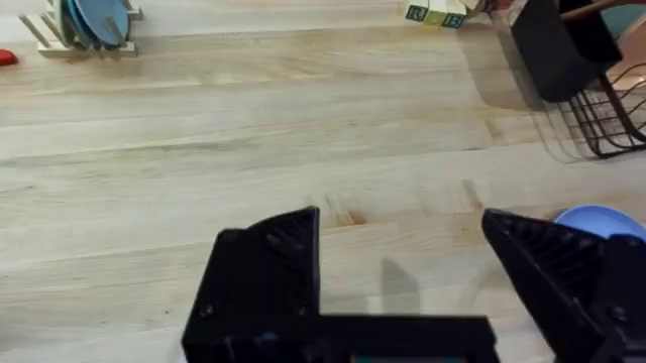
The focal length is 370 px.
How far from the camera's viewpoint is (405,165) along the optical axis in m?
0.520

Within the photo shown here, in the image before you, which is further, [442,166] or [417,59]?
[417,59]

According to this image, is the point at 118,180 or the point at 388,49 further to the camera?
the point at 388,49

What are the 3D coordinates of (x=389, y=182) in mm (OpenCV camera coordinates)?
(96, -4, 509)

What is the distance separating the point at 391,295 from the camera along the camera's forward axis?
0.459 metres

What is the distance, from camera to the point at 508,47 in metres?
0.608

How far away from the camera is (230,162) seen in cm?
49.8

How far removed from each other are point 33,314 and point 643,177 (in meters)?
0.834

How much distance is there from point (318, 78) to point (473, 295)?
0.373m

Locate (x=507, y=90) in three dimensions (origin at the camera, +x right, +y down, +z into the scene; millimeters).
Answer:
(295, -150, 579)

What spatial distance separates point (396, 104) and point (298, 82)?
0.494 ft

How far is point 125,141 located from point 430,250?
0.432m

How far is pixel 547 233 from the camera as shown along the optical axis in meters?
0.163

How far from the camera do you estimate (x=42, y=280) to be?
16.90 inches

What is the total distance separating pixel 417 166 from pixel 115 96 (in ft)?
1.432

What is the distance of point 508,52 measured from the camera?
1.982 ft

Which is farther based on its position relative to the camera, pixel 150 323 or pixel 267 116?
pixel 267 116

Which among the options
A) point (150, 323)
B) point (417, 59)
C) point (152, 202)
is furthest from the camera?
point (417, 59)

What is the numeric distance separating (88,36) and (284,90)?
0.875 feet

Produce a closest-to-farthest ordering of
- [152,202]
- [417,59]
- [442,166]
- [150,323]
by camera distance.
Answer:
[150,323] → [152,202] → [442,166] → [417,59]

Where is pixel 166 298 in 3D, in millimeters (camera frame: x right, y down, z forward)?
(-183, 135, 435)

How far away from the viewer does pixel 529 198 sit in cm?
52.1

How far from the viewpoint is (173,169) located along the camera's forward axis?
487mm
